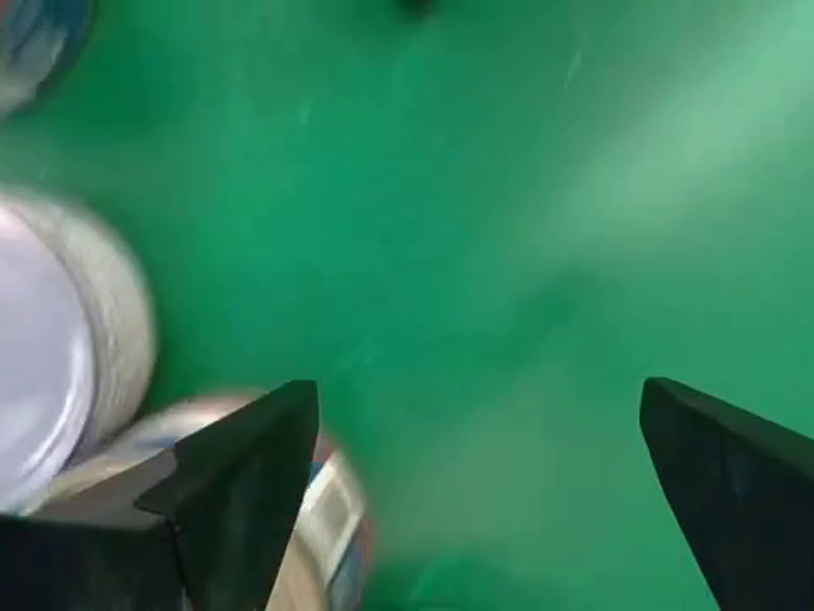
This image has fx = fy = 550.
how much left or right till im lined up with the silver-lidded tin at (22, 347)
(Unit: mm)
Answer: 108 millimetres left
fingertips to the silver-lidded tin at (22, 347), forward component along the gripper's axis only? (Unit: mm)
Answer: 21 millimetres
